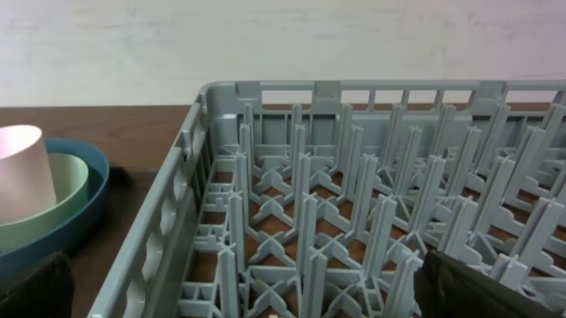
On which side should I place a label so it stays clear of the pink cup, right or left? right
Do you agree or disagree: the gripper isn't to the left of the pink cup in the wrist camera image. agree
